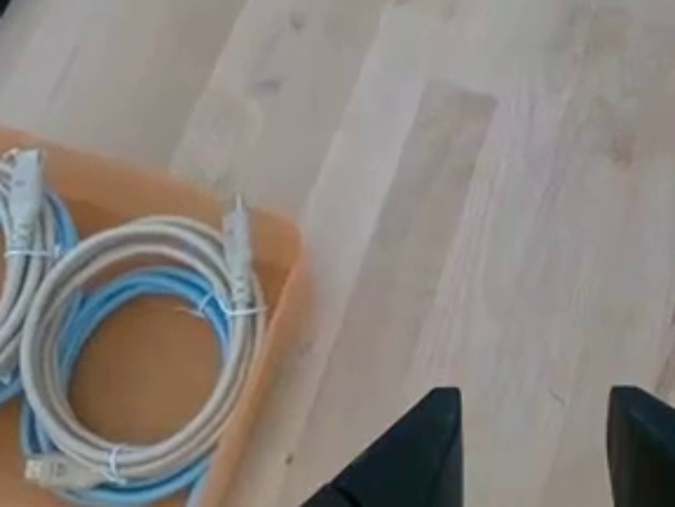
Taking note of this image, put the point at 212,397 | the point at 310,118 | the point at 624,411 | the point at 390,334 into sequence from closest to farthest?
the point at 624,411 → the point at 212,397 → the point at 390,334 → the point at 310,118

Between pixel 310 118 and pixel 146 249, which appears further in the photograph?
pixel 310 118

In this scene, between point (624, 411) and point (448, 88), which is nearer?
point (624, 411)

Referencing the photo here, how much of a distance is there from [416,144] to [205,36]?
16.8cm

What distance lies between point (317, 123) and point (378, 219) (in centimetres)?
8.0

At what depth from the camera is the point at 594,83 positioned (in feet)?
1.591

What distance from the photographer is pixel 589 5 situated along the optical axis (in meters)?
0.506

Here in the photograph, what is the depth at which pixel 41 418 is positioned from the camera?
41.0cm

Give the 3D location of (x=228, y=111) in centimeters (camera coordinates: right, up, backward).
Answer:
(-6.9, 9.3, -51.9)

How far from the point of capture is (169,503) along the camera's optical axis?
429 mm

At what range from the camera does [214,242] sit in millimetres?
423

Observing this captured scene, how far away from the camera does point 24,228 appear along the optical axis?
1.390ft

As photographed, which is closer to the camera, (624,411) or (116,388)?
(624,411)

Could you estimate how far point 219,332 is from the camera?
0.441m

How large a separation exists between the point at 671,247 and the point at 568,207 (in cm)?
6.8

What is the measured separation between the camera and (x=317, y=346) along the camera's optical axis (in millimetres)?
455

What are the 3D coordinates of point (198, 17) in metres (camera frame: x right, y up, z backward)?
(-0.093, 0.162, -0.549)

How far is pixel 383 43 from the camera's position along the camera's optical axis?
520mm

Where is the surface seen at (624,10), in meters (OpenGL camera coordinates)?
(0.196, 0.167, -0.501)

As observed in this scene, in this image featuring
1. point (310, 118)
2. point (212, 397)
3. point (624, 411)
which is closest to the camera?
point (624, 411)

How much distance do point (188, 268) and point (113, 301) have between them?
0.178ft

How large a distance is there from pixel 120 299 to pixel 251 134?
134 mm

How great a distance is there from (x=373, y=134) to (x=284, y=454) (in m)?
0.206
